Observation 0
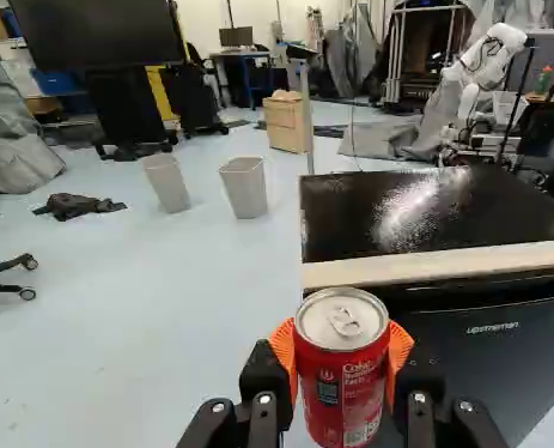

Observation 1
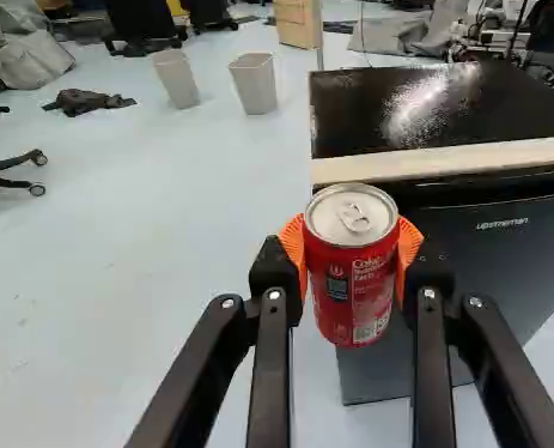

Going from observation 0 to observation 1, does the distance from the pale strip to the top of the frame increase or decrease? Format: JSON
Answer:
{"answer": "decrease"}
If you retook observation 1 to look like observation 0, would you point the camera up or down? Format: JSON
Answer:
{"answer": "up"}
